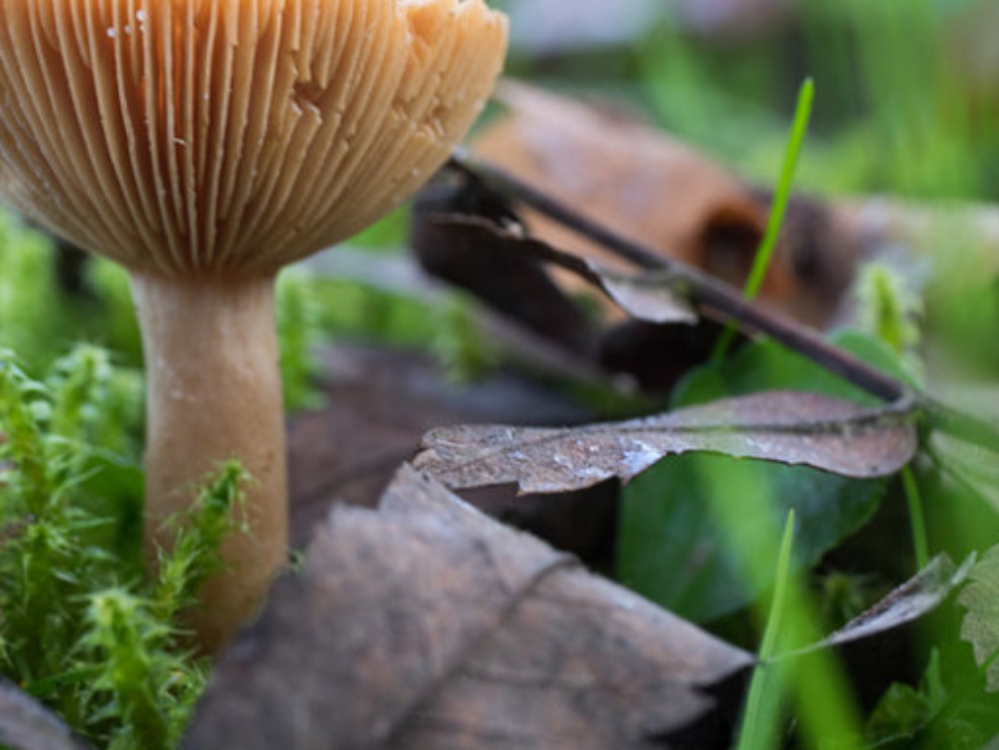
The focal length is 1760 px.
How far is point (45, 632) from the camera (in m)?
0.136
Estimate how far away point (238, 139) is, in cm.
13.6
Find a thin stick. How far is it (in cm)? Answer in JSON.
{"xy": [787, 332], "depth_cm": 15.2}
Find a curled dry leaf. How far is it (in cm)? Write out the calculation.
Location: (437, 680)
Edge pixels: (195, 715), (744, 653)
Apparent span = √((744 - 195)² + (715 - 653)²) = 552 px
Real span ≈ 3.5 cm
Depth = focal length × real span / apparent span = 1760 × 3.5 / 552 = 11.2 cm
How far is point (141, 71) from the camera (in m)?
0.133
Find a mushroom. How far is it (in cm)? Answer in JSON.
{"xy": [187, 162], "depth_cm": 13.6}
